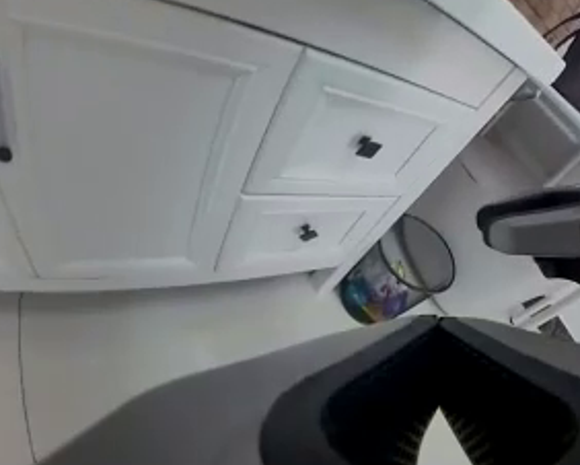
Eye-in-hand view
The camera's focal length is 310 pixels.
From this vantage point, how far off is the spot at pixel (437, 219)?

91.8 centimetres

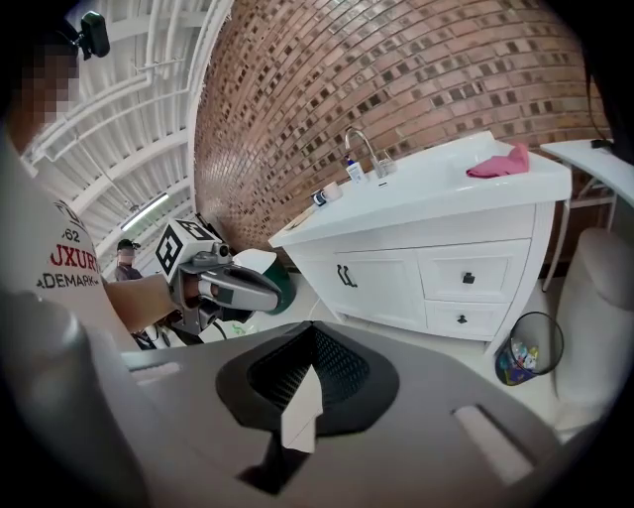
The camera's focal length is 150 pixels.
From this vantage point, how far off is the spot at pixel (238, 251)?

358.4 centimetres

